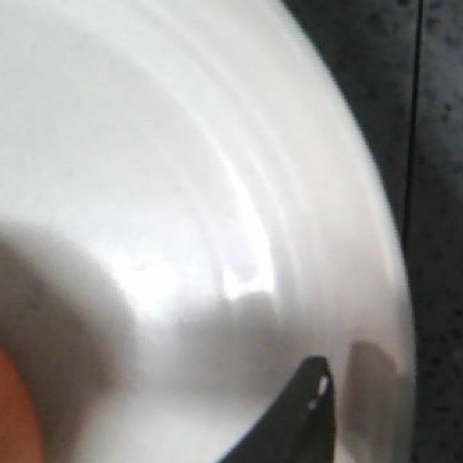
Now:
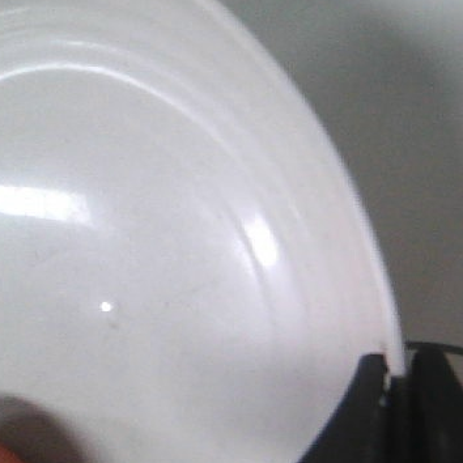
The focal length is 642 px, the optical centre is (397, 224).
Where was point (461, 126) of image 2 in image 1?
out of view
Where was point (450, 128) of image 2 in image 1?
out of view
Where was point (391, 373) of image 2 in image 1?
on the gripper
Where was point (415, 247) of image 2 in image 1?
out of view
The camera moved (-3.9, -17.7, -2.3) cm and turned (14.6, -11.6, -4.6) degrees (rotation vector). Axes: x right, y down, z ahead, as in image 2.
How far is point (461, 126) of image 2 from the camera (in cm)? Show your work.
Match in image 1: out of view, so can't triangulate
Estimated depth: about 19.8 cm
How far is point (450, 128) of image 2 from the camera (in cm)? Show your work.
Match in image 1: out of view, so can't triangulate
Estimated depth: about 19.9 cm
